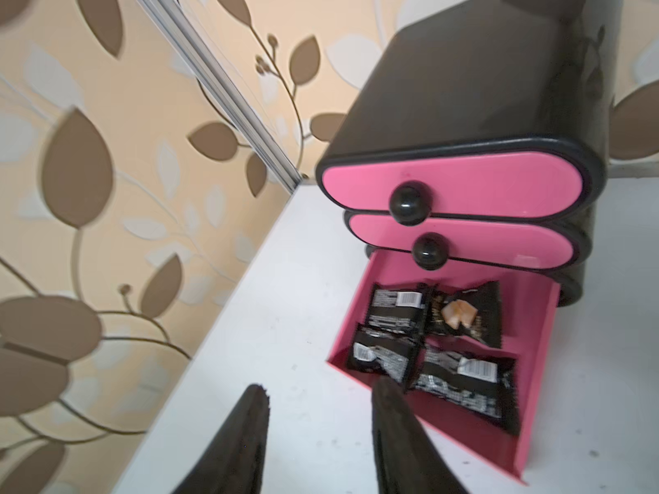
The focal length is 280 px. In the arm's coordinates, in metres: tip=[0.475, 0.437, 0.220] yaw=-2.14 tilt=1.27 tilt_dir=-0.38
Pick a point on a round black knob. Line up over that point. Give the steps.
Round black knob: at (411, 198)
Going straight down, the gripper lands at: (450, 472)
Gap right in the picture ~ 0.047 m, ignoring height (the point only appears left of the landing spot because of the viewpoint)
Gap up in the picture ~ 0.125 m
Picture right, in the arm's axes = (cos(yaw), sin(yaw)) = (cos(-2.14), sin(-2.14)) = (-0.539, -0.842)
Picture up, in the arm's axes = (-sin(yaw), cos(yaw)) = (0.842, -0.539)
Move = gap right * picture right + gap up * picture up = 0.047 * (-0.539, -0.842) + 0.125 * (0.842, -0.539) = (0.080, -0.107) m
Target = tip + move = (0.475, 0.437) + (0.080, -0.107) = (0.555, 0.330) m
Distance to move = sqrt(0.080**2 + (-0.107)**2) = 0.134 m
Lined up before moving (within 0.02 m)? 0.134 >= 0.02, so no
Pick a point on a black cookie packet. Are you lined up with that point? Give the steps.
Black cookie packet: at (463, 313)
Going straight down, the gripper lands at: (450, 472)
Gap right in the picture ~ 0.052 m
Gap up in the picture ~ 0.099 m
Picture right, in the arm's axes = (cos(yaw), sin(yaw)) = (cos(-2.14), sin(-2.14)) = (-0.539, -0.842)
Picture up, in the arm's axes = (-sin(yaw), cos(yaw)) = (0.842, -0.539)
Move = gap right * picture right + gap up * picture up = 0.052 * (-0.539, -0.842) + 0.099 * (0.842, -0.539) = (0.055, -0.097) m
Target = tip + move = (0.475, 0.437) + (0.055, -0.097) = (0.530, 0.340) m
Distance to move = sqrt(0.055**2 + (-0.097)**2) = 0.112 m
Lined up (within 0.02 m)? 0.112 >= 0.02, so no
